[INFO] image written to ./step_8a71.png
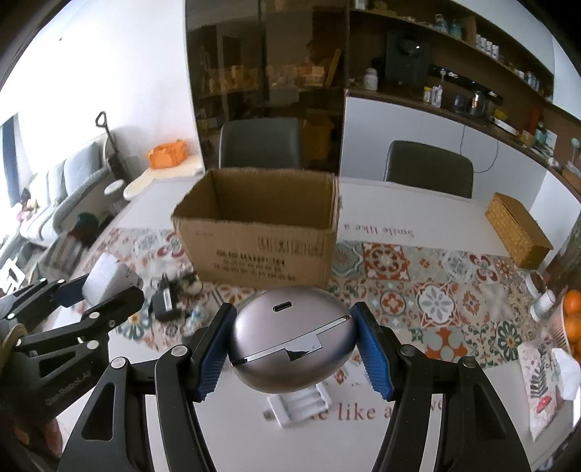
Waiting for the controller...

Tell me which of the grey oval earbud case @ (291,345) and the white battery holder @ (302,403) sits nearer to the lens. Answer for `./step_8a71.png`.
Looks like the grey oval earbud case.
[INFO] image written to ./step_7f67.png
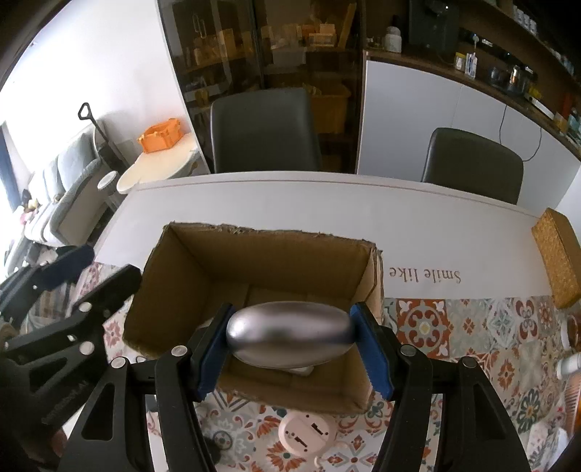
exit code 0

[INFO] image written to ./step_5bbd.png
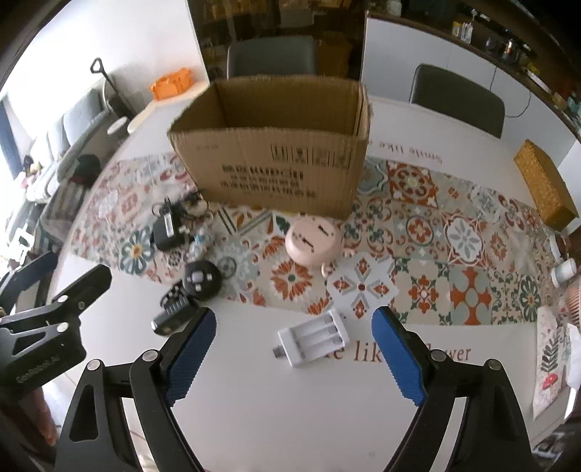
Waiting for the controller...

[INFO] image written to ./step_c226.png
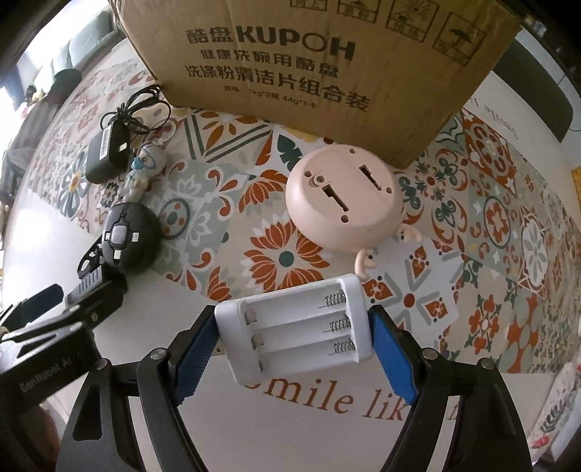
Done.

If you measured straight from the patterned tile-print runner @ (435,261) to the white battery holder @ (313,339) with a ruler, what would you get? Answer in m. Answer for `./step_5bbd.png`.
Around 0.210m, point to point.
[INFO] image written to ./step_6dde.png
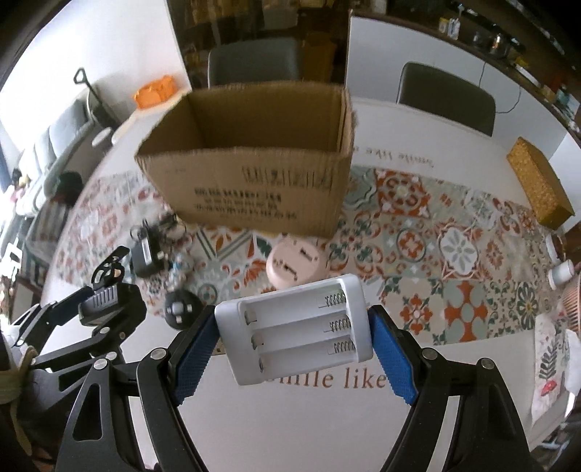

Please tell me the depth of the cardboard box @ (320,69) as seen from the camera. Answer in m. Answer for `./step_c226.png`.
The depth is 0.092m.
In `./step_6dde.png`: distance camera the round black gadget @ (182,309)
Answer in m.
Maybe 0.242m.
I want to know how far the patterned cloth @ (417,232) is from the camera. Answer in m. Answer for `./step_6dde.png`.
The patterned cloth @ (417,232) sits about 0.304m away.
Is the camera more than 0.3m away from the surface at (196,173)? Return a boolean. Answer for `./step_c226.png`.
False
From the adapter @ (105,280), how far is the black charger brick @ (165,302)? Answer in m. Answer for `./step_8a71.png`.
~0.245m
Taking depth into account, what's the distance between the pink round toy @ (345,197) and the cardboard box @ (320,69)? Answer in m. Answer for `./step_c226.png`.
Straight line: 0.076m.
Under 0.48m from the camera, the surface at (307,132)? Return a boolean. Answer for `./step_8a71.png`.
False
